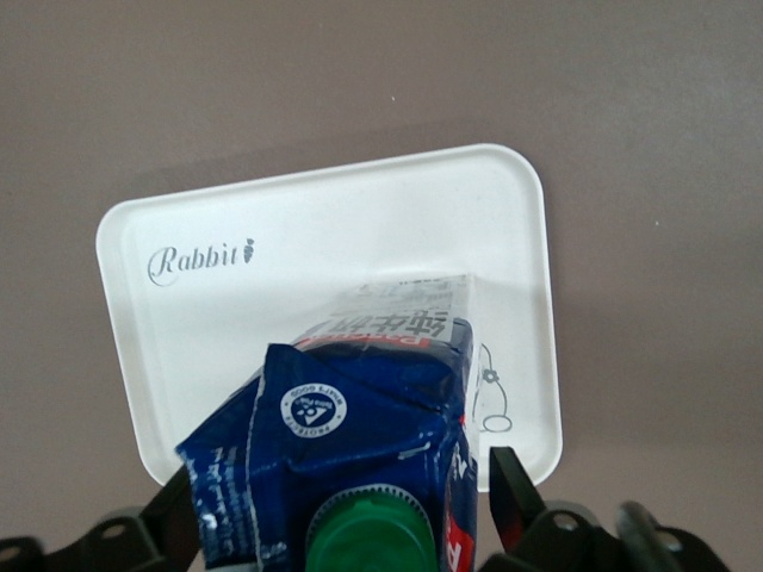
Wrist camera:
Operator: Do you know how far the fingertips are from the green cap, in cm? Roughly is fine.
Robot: roughly 7 centimetres
